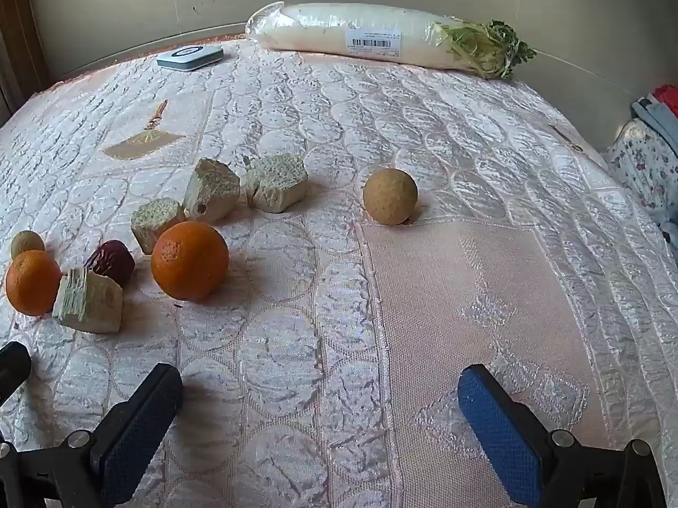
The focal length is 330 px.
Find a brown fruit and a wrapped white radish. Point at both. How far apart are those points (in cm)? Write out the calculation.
Brown fruit: pixel (390, 194), depth ≈ 14.2 cm
Wrapped white radish: pixel (366, 37), depth ≈ 27.8 cm
Offset across the image ≈ 22.1 cm
Depth offset = 27.8 - 14.2 = 13.6 cm
Total distance = √(offset across the image² + depth offset²) = √(22.1² + 13.6²) = 25.9 cm
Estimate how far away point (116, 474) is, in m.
0.06
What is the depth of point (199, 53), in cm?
31.2
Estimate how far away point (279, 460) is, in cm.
9.5
